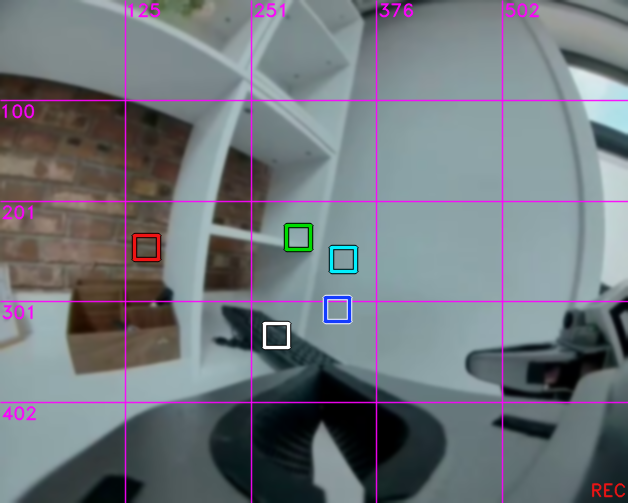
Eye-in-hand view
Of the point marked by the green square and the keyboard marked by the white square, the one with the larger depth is the point marked by the green square.
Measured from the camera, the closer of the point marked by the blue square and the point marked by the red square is the point marked by the red square.
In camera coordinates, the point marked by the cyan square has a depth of 811 millimetres.
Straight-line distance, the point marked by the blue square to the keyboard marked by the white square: 446 millimetres.
